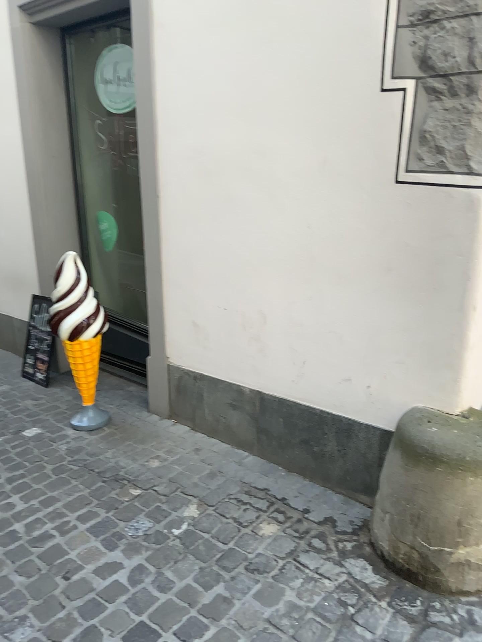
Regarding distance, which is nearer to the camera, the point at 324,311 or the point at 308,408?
the point at 324,311

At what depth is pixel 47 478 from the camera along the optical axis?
2.43 metres

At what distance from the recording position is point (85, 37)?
3342mm

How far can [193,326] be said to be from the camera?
2.62 metres

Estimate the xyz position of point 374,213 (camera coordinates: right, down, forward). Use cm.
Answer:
(45, -36, 181)

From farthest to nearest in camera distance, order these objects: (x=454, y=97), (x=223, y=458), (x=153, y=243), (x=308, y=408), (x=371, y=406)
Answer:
1. (x=153, y=243)
2. (x=223, y=458)
3. (x=308, y=408)
4. (x=371, y=406)
5. (x=454, y=97)

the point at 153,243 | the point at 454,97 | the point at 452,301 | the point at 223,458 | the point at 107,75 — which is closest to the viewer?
the point at 454,97

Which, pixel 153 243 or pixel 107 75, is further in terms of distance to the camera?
pixel 107 75

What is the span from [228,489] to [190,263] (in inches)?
40.9

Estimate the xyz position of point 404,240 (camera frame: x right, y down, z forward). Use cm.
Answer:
(53, -26, 176)

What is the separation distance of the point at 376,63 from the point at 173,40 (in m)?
1.02

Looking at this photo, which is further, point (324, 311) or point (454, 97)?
point (324, 311)

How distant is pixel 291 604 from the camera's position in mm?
1646

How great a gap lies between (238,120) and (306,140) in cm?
35

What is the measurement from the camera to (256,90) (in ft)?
6.68

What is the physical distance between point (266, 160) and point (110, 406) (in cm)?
180

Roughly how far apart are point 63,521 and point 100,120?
251cm

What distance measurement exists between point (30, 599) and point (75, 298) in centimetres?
147

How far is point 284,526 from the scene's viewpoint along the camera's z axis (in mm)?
1994

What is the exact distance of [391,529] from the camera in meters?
1.72

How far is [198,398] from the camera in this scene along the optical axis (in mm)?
2717

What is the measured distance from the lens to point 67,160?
3.52 m

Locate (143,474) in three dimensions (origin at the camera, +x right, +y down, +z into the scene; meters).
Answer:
(-0.45, 0.70, 2.42)
